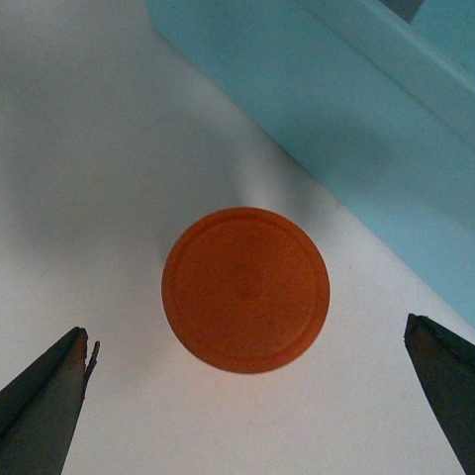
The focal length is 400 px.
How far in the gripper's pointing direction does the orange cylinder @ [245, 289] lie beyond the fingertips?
1.1 centimeters ahead.
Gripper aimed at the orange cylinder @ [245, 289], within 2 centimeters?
Yes.
